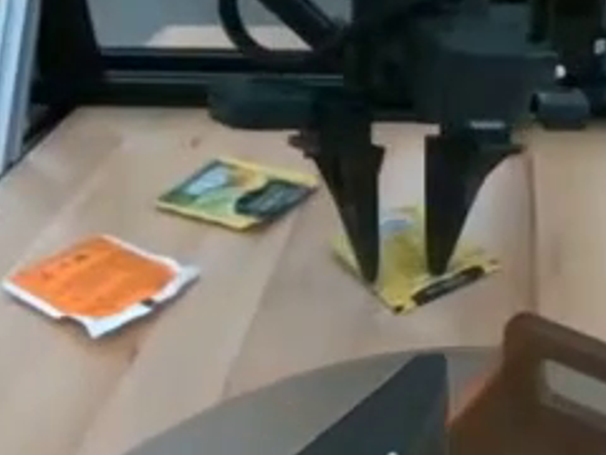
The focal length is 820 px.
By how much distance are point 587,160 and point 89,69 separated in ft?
1.20

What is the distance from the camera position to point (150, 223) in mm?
493

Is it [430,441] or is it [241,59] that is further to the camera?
[241,59]

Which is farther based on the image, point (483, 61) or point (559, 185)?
point (559, 185)

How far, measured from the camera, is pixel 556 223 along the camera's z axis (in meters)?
0.45

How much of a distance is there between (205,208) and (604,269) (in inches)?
9.06

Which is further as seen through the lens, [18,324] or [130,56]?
[130,56]

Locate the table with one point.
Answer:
(410,206)

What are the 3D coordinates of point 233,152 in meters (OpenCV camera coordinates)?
(-0.042, -0.049, 0.565)

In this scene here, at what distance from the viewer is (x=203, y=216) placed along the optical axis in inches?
19.33

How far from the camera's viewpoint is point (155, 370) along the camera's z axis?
0.38 m

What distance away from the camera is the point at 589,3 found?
534 mm

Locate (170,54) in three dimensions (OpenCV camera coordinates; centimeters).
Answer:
(-9.7, -13.3, 67.1)

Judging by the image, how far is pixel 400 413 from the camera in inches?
3.27

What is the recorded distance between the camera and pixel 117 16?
3.19m

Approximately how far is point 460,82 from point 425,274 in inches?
4.80

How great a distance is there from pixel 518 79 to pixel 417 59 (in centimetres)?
5.0

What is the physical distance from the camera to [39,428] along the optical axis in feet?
1.18
